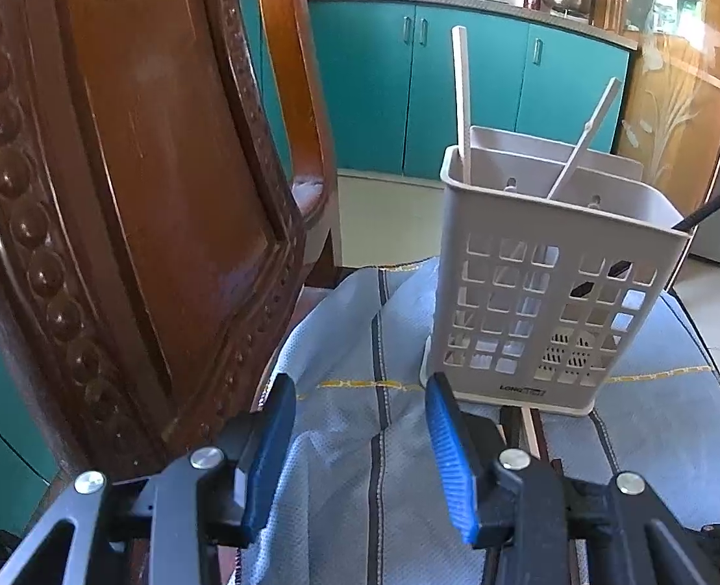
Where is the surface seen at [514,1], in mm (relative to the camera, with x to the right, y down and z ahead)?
(720, -1344, 1389)

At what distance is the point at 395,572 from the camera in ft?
0.544

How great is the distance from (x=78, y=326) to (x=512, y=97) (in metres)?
1.544

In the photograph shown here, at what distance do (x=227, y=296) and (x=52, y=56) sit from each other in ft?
0.421

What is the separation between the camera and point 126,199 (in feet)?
0.366

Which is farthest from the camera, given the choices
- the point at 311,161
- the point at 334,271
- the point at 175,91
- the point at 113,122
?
the point at 334,271

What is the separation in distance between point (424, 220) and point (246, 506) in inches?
53.93

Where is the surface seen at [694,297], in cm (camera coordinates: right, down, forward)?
(125.5, 2.3, 111.2)

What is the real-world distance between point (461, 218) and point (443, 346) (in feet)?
0.294

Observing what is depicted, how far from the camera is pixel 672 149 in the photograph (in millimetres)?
895

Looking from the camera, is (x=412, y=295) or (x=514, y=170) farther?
(x=412, y=295)

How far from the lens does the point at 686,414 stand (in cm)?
23.6

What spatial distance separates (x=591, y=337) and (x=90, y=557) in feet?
0.818

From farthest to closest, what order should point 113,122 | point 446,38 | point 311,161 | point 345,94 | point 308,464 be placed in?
point 345,94, point 446,38, point 311,161, point 308,464, point 113,122

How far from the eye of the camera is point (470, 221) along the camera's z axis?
0.618 ft

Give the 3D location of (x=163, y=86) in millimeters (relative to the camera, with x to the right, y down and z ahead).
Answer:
(-75, -78, 124)

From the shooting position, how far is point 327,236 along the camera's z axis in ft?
1.090

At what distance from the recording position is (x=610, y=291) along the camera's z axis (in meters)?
0.189

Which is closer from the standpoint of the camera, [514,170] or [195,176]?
[195,176]

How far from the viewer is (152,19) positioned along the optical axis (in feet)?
0.359

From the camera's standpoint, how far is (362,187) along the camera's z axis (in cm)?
155.5

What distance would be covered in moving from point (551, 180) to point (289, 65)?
0.659 feet

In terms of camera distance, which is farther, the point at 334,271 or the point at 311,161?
the point at 334,271
